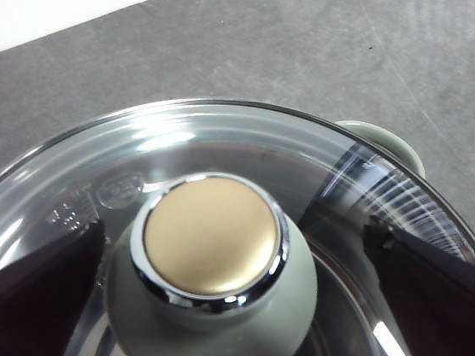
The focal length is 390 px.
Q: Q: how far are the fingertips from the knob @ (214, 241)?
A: 24 millimetres.
